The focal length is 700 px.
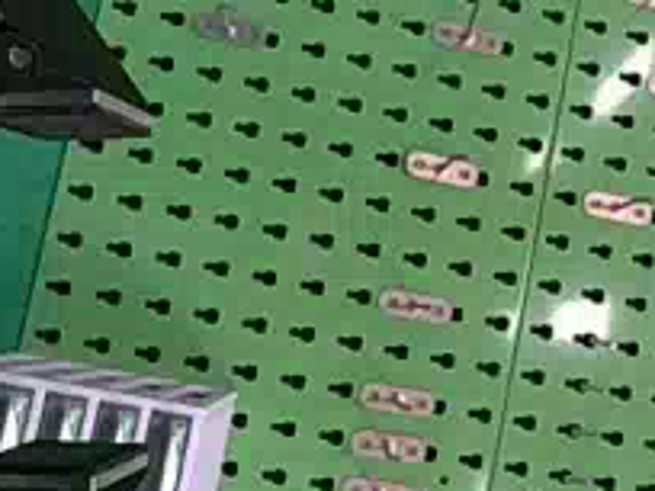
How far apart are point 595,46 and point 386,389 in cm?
44.3

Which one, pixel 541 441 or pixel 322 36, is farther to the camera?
pixel 322 36

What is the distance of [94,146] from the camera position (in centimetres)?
77.0

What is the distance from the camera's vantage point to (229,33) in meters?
0.764

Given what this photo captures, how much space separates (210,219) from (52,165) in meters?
0.160

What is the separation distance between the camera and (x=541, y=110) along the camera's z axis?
0.743 meters

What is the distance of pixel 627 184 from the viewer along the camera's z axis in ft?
2.390

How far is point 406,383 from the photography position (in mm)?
718

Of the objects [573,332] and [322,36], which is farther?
[322,36]

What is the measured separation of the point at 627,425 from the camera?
0.699 m

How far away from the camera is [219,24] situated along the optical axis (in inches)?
30.14

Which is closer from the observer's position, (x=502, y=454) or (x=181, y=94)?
(x=502, y=454)

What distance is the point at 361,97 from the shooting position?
0.753 m

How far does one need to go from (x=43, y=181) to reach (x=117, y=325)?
0.516 feet

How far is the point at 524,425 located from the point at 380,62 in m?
0.423

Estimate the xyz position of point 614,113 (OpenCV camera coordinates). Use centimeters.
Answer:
(31.9, -14.8, 73.8)

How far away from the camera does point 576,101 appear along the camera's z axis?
74.2cm

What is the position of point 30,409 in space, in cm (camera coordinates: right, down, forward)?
(-23.1, 13.1, 58.5)

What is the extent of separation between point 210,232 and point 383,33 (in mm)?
281

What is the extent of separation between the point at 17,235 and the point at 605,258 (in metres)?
0.595

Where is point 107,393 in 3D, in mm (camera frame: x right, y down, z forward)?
(-173, 119, 583)
